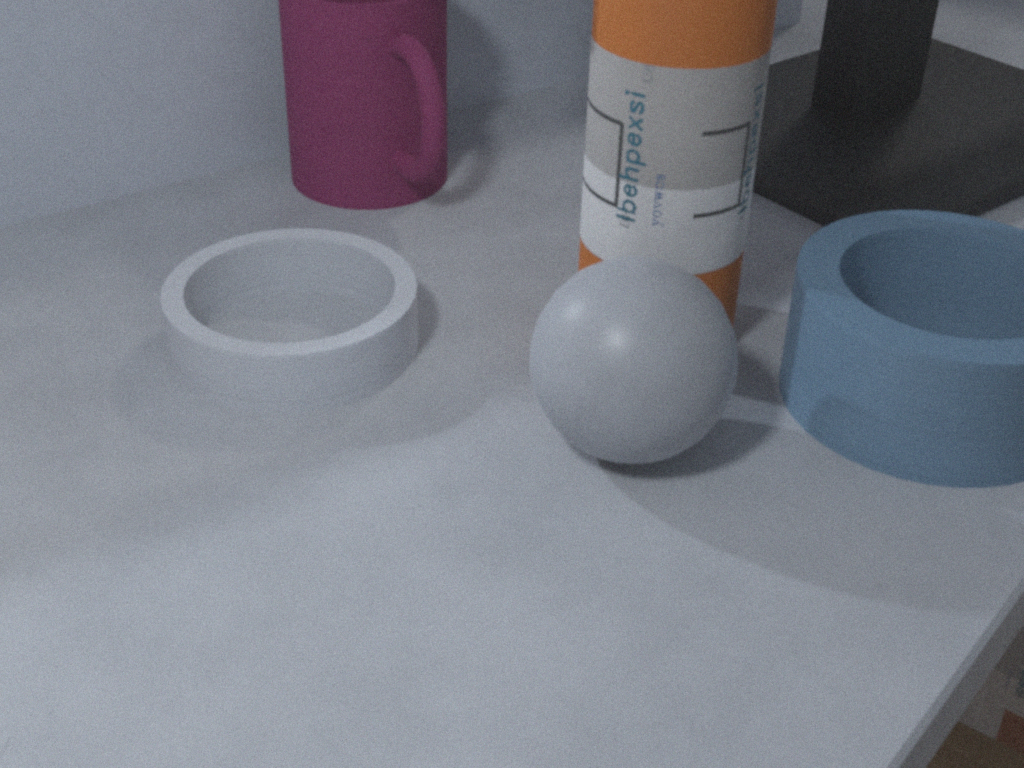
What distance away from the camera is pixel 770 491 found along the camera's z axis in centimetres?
43.0

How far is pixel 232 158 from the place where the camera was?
619 millimetres

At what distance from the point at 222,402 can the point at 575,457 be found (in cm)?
12.4

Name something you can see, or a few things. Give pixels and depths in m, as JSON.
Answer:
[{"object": "mug", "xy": [366, 100], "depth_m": 0.560}]

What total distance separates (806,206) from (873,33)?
11.0 cm

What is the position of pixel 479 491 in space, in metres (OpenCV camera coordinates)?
(-0.010, 0.034, 0.426)

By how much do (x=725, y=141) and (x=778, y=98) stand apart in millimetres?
259

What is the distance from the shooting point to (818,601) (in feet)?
1.27

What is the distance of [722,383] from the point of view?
41.1cm

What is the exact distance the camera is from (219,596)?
384 millimetres

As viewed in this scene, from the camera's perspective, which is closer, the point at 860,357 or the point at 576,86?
the point at 860,357

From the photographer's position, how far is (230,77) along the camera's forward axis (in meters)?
0.60

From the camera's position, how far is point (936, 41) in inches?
29.80

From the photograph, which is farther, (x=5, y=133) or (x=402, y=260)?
(x=5, y=133)

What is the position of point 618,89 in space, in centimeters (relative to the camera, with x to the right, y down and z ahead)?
(3.5, -9.6, 43.5)

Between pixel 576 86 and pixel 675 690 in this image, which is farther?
pixel 576 86

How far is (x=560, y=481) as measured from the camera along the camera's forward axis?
0.43 metres

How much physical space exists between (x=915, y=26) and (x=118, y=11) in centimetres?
37.5
